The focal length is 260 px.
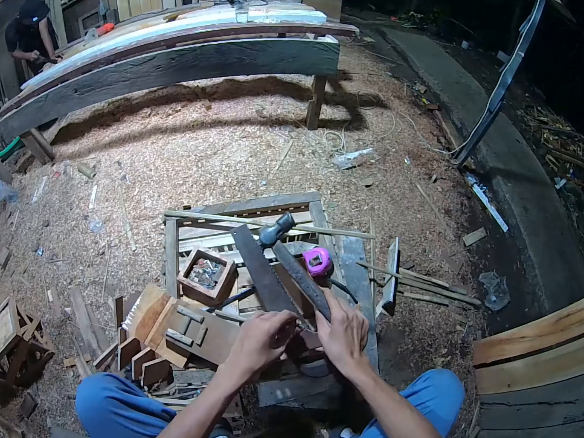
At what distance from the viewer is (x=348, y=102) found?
163.3 centimetres

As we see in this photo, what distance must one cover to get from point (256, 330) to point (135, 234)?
0.890 meters

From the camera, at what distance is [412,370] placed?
819 millimetres

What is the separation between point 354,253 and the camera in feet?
3.123

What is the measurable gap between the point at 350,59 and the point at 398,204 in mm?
1733

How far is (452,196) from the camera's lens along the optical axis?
1.281 m

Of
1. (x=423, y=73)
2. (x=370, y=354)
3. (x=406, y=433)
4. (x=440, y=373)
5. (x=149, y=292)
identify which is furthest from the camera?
(x=423, y=73)

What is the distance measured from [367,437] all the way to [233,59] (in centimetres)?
133.7

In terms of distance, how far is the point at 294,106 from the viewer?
141.2 centimetres

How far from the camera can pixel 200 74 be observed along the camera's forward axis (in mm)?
1017

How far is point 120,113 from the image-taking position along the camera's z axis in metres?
1.254

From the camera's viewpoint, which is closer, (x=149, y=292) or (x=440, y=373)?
(x=440, y=373)

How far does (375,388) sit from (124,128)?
1.659m

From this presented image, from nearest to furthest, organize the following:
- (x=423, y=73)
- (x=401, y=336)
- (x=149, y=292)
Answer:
(x=149, y=292), (x=401, y=336), (x=423, y=73)

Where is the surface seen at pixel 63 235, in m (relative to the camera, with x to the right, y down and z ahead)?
(-1.149, 0.057, 0.953)

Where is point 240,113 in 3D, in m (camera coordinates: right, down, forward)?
(-0.278, -0.593, 1.364)

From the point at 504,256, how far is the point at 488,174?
617 millimetres

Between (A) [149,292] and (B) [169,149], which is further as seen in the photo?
(B) [169,149]

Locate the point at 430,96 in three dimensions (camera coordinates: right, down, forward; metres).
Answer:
(1.425, -1.278, 2.224)

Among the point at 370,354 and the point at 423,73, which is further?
the point at 423,73

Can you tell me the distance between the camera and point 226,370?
0.343 m

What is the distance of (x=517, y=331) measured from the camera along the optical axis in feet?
1.967

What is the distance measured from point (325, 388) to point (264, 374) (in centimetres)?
45.8
